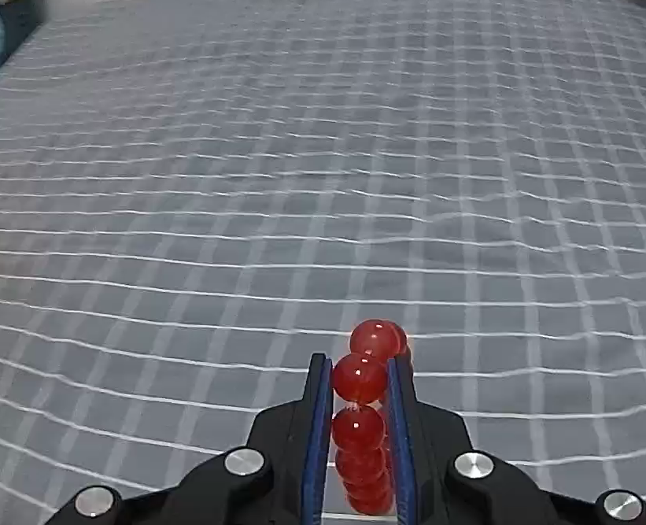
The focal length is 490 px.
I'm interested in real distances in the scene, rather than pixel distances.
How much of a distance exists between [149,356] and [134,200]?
0.236 m

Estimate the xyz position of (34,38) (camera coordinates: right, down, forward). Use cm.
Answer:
(-75.4, -56.2, 98.6)

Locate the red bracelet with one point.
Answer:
(363,423)

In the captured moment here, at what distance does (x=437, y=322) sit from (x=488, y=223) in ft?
0.443

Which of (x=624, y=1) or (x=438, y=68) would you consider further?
(x=624, y=1)

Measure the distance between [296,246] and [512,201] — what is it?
0.228 m

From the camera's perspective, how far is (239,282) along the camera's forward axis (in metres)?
0.432

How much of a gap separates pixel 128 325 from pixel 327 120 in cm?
36.7

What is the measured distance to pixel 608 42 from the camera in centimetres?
68.4

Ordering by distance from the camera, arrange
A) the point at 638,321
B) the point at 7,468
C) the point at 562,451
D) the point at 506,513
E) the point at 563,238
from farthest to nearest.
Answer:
the point at 563,238 → the point at 638,321 → the point at 7,468 → the point at 562,451 → the point at 506,513

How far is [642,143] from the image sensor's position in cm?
52.3

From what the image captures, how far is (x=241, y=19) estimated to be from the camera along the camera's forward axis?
2.792 ft

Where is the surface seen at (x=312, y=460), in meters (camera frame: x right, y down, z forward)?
(-0.002, 0.034, 0.079)

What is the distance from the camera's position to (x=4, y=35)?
0.940 meters

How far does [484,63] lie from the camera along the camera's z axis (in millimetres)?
684

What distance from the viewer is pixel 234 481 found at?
7.0 cm

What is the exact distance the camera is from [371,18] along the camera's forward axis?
0.798 m

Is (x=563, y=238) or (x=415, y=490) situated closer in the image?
(x=415, y=490)
